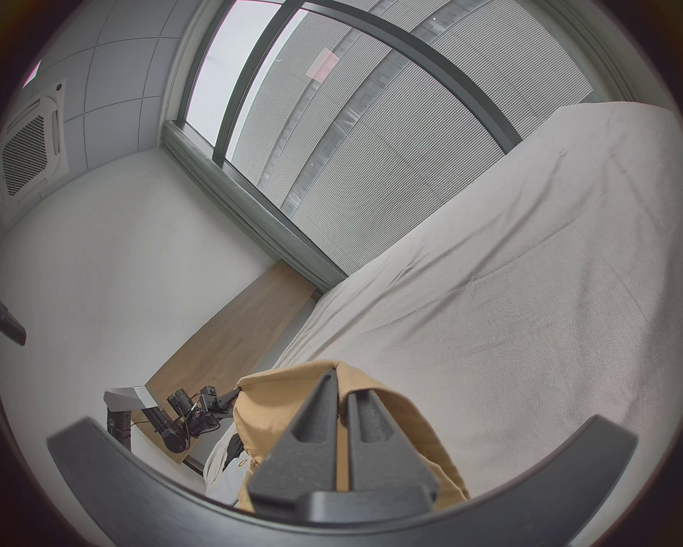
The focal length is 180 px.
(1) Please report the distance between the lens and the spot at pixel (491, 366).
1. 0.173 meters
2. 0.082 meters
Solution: 1.
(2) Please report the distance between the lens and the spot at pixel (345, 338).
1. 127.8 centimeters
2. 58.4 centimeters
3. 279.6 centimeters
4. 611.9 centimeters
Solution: 2.
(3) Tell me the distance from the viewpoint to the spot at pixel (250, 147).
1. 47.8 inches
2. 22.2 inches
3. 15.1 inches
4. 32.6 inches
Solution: 1.
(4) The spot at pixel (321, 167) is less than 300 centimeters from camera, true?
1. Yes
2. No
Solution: 1.
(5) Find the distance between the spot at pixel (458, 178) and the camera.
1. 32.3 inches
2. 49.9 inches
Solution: 1.
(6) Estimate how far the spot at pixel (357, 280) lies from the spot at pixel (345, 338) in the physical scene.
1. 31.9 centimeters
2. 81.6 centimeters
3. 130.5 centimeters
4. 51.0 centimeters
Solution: 4.
